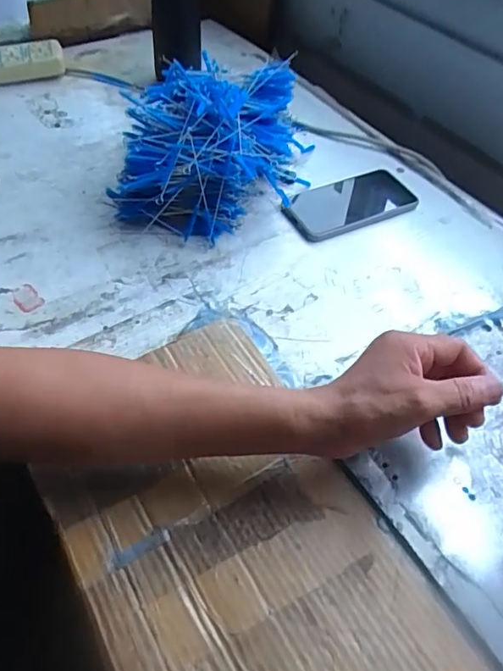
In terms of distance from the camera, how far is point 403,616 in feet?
1.19

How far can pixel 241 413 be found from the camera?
35.5 cm

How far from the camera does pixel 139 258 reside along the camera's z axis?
555 millimetres

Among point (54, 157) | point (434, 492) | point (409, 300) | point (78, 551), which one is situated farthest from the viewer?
point (54, 157)

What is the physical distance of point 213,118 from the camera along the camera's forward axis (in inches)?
21.73

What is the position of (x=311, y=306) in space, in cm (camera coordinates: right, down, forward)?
(6.3, -3.2, 53.8)

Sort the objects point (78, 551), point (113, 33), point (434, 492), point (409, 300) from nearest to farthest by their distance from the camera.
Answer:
point (78, 551)
point (434, 492)
point (409, 300)
point (113, 33)

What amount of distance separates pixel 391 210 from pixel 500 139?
0.884 feet

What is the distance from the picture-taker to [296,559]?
377 millimetres

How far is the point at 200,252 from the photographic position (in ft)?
1.87

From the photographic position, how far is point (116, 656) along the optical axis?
1.109ft

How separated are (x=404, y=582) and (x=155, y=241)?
0.41 m

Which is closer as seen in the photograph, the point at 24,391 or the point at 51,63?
the point at 24,391

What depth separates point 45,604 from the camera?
1.326 ft

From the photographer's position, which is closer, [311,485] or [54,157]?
[311,485]

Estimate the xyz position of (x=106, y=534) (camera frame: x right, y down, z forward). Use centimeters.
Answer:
(-10.7, 14.5, 37.5)

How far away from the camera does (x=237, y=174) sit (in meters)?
0.54

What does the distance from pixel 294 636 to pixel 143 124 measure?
1.678 feet

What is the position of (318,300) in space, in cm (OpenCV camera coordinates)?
(7.2, -3.8, 54.5)

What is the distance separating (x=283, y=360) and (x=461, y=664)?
260mm

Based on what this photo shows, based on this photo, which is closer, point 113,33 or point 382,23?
point 382,23

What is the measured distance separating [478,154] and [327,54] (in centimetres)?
37.0

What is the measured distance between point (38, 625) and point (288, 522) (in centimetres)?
20.9
